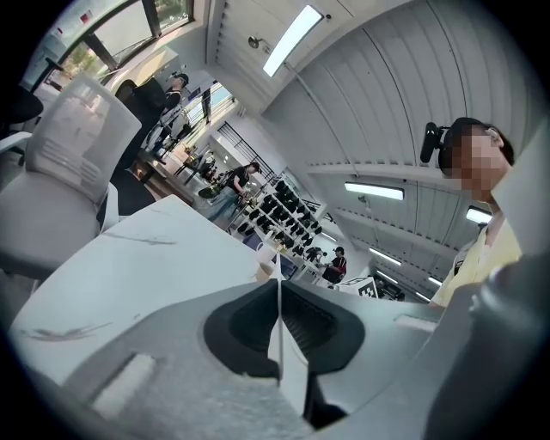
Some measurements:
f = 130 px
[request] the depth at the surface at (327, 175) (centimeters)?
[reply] 334.7
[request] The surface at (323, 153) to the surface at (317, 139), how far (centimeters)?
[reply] 37.3
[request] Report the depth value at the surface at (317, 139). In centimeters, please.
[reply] 250.7
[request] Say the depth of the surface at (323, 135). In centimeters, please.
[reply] 229.0
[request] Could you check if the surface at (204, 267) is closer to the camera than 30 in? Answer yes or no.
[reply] yes
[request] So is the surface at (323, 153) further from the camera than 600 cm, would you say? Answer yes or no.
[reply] no
